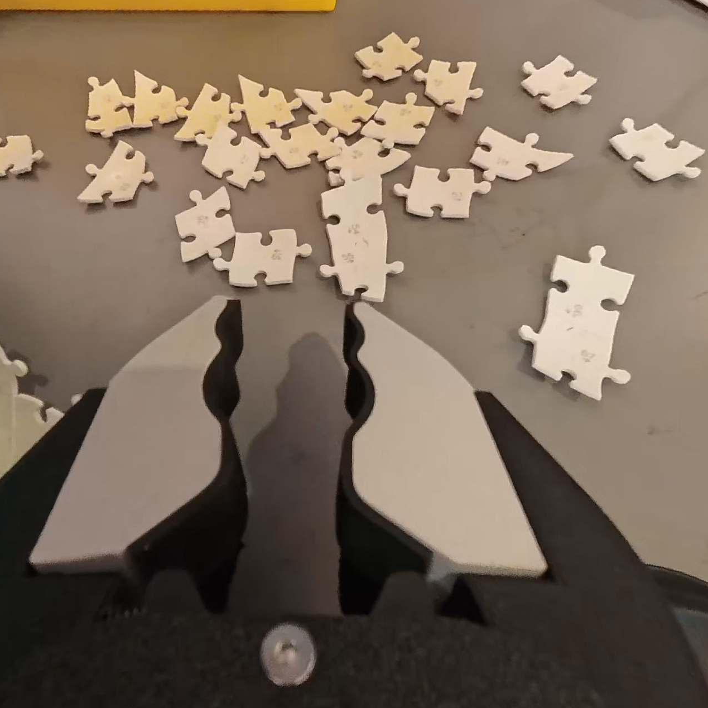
What is the distance between the camera and the spot at pixel <412, 201> in millimeters? Return JSON. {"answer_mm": 205}
Less than 36 mm between the lens and the spot at pixel <405, 540>? Return JSON. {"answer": false}
Please compare the spot at pixel <331, 490> and the spot at pixel <562, 188> and say which is nearer to the camera. Return JSON. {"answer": "spot at pixel <331, 490>"}
Give me the direct distance from the spot at pixel <331, 490> to the spot at pixel <412, 201>. (in millimeters) Return JSON. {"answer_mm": 130}
Where along the depth axis is the spot at pixel <319, 591>, counting from the camera in millimeters? Return JSON. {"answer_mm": 144}
Estimate depth: the spot at pixel <206, 499>. (in millimeters) Return JSON. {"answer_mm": 68}
